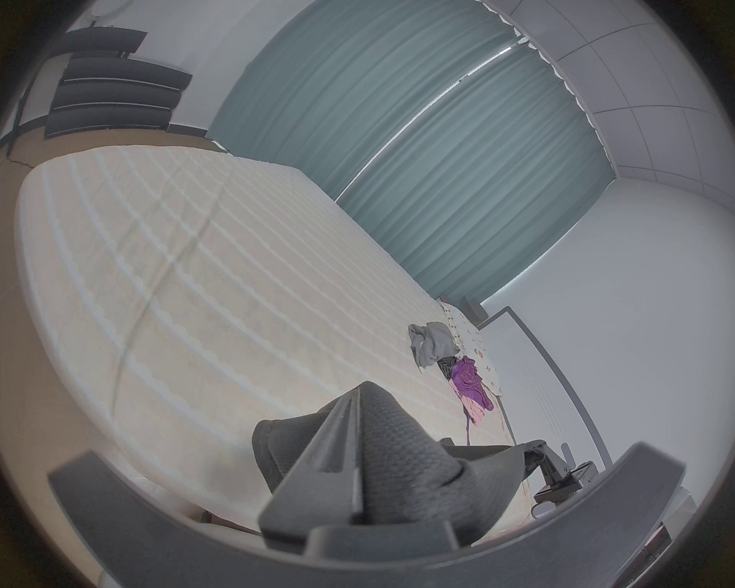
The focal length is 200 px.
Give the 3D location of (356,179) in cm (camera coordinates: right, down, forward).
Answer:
(-8.5, -93.8, 148.7)

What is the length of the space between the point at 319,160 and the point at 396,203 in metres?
0.744

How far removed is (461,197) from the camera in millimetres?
1445

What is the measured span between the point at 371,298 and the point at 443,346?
325 millimetres

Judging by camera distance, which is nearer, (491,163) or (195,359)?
(195,359)

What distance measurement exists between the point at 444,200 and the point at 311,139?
4.000 ft

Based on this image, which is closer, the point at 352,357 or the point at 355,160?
the point at 352,357

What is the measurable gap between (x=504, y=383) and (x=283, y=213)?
5.161ft

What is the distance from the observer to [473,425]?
64.1 centimetres

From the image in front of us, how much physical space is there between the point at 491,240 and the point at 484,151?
2.523 ft

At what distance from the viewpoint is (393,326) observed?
27.34 inches

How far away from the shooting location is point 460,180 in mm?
1381

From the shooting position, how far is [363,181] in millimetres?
1489

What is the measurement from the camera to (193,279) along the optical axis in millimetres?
264

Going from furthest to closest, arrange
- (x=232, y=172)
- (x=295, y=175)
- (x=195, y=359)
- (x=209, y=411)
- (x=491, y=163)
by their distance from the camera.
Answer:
(x=491, y=163) → (x=295, y=175) → (x=232, y=172) → (x=195, y=359) → (x=209, y=411)

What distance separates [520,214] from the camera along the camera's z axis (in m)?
1.417

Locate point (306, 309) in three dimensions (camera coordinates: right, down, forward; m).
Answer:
(-0.136, 0.034, 0.430)

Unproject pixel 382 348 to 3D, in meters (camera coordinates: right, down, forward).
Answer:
(0.043, 0.156, 0.550)

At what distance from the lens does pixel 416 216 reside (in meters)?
1.577

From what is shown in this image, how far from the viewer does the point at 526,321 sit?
129.3 centimetres

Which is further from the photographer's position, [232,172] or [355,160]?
[355,160]

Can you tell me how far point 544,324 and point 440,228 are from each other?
1129 millimetres

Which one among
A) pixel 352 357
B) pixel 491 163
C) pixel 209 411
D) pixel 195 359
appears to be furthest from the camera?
pixel 491 163
